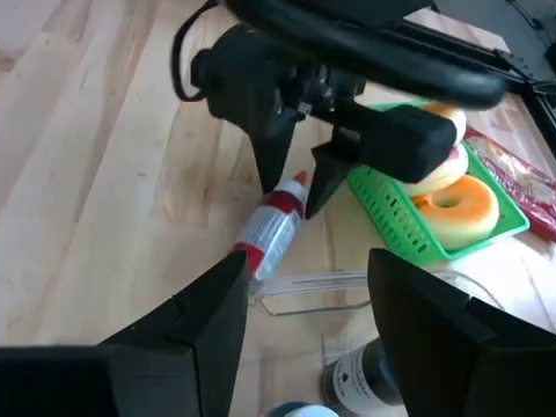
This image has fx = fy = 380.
Please tell me the depth of pixel (306, 183) as seen from the camera.
Approx. 340 millimeters
Please tell me the depth of pixel (512, 24) as seen from the camera.
Approx. 3106 millimeters
Please tell me the depth of pixel (522, 115) as seen from the camera.
Approx. 543 millimeters
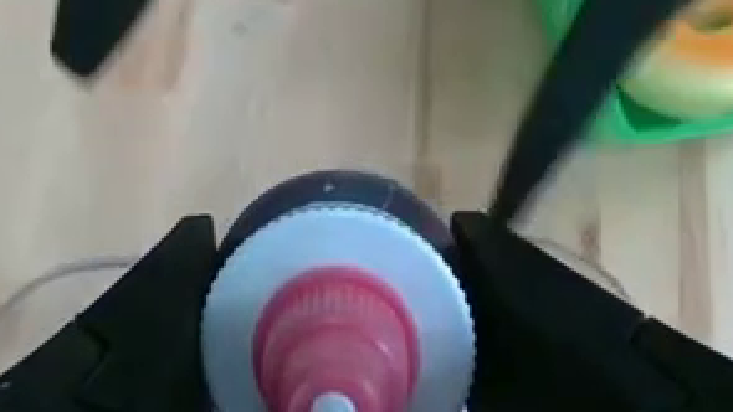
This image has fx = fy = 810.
Please tell me the depth of pixel (597, 170) as seen from the camera.
Approx. 344 millimeters
Please tell me the depth of pixel (433, 323) as seen from the camera.
Approx. 85 millimeters
Please tell me the depth of pixel (130, 316) as seen from the camera.
Approx. 75 millimeters
